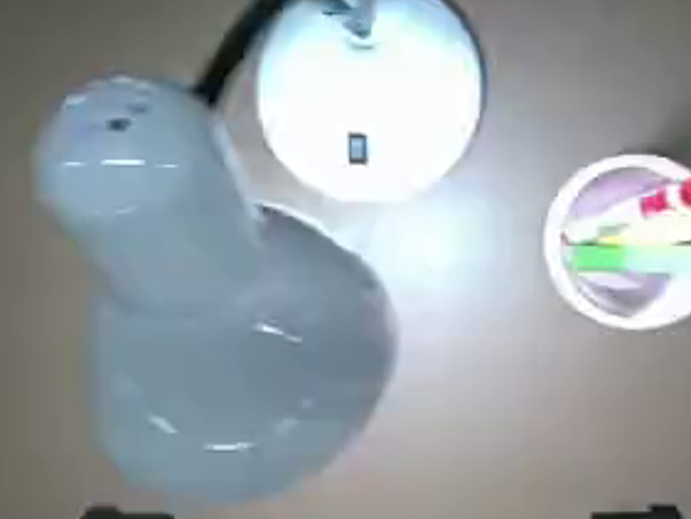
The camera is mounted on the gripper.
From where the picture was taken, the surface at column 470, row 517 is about 23.7 in away.
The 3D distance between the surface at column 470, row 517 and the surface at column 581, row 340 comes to 5.3 in.
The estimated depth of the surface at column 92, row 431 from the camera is 25.5 in.
